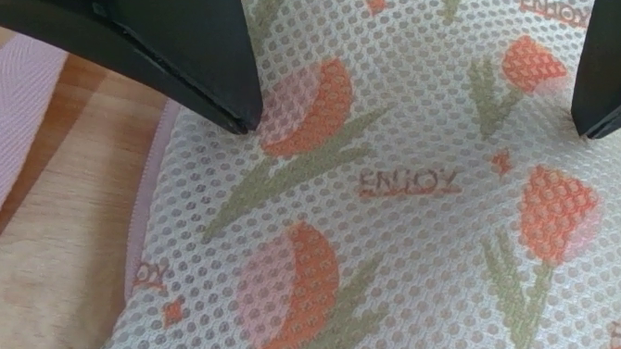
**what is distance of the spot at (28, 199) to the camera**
0.163 m

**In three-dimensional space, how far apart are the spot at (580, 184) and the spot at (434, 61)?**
0.049 m

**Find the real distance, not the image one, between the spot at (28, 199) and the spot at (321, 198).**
0.076 m

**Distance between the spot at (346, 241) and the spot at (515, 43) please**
0.072 m

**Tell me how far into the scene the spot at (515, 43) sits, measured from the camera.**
0.154 m

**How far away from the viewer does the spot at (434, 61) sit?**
0.152 m

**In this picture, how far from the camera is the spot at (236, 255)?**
0.135 m

